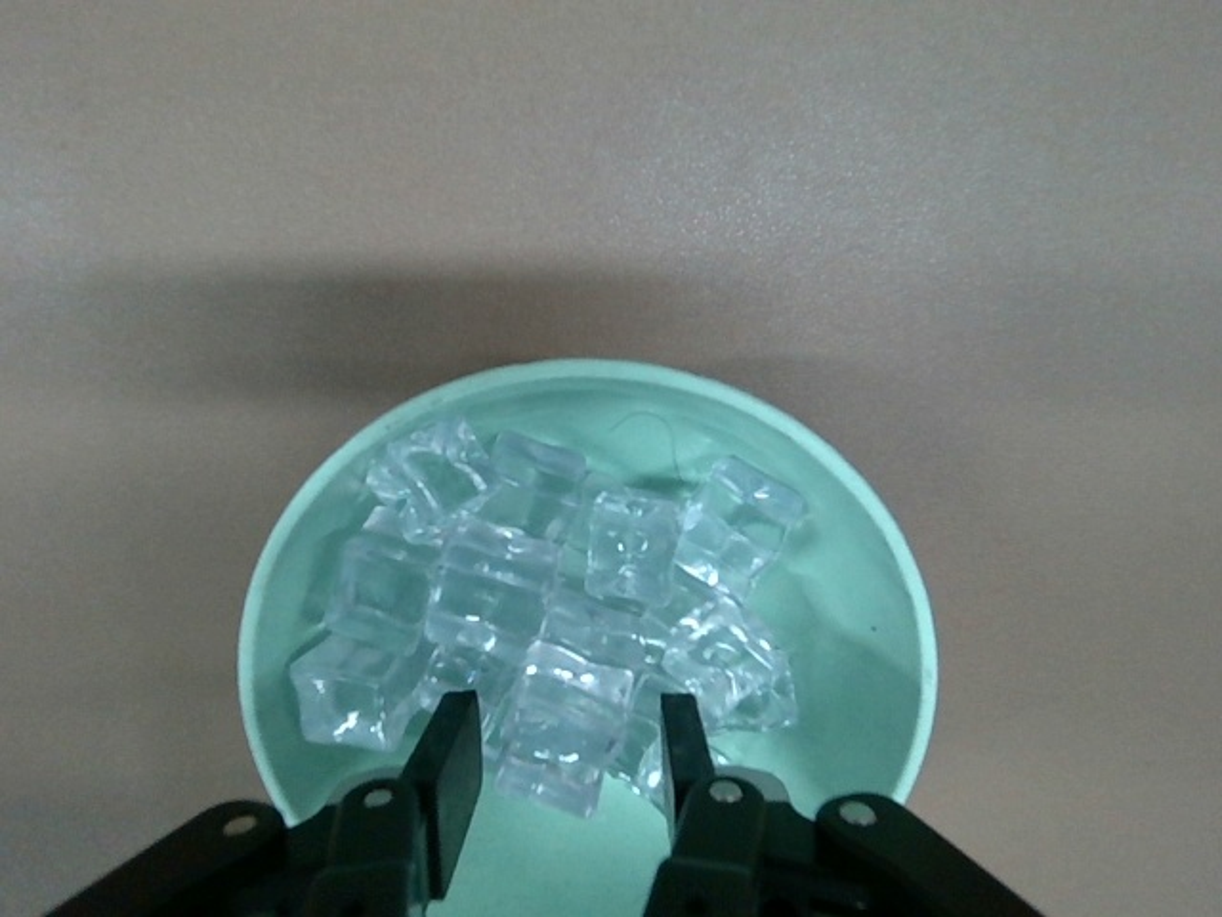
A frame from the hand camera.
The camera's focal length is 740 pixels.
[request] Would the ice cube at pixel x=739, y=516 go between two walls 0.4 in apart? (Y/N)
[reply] N.
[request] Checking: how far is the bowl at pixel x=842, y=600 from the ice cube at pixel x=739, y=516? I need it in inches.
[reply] 1.2
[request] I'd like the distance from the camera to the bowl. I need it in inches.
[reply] 6.5
